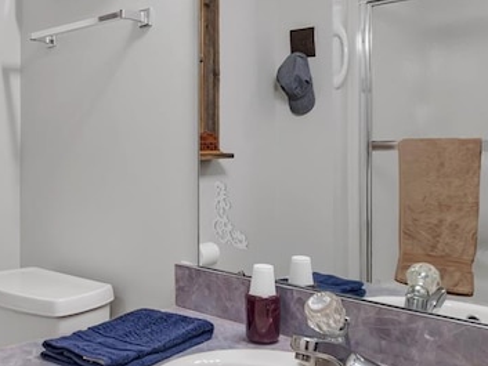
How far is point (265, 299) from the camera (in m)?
1.213
